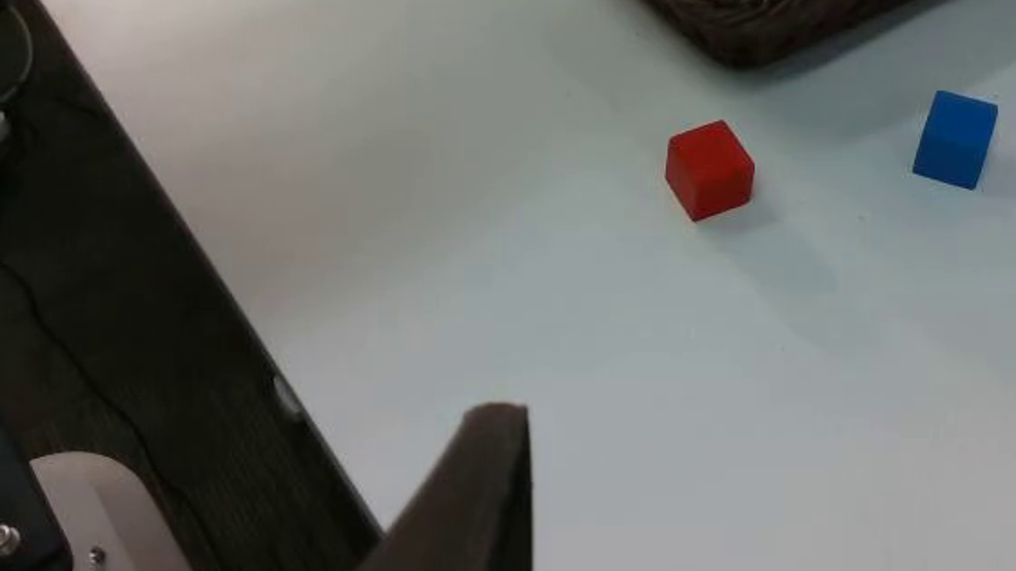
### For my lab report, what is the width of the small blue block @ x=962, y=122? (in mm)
~27mm.

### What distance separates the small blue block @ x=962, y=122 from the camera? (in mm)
~493mm.

